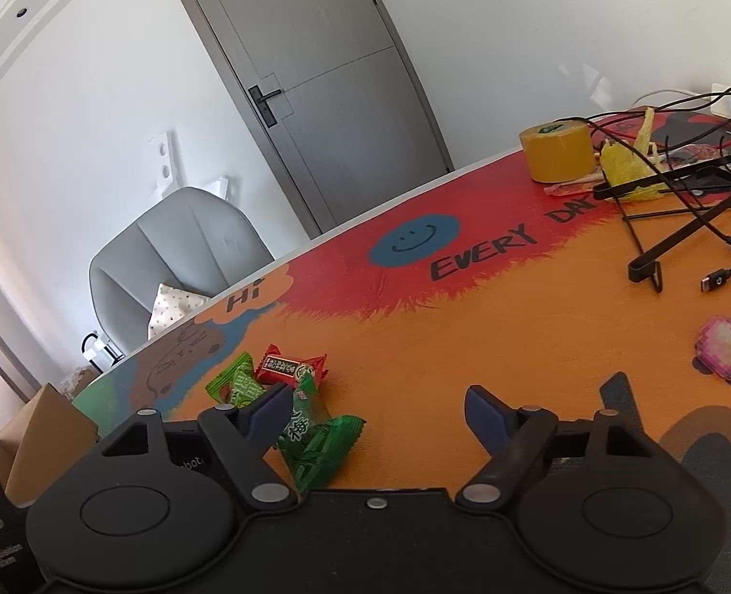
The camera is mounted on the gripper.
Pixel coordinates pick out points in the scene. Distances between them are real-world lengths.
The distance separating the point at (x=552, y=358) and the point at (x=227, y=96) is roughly 180.8 cm.
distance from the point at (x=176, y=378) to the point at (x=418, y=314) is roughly 26.7 cm
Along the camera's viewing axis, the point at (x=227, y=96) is 146.0 cm out.
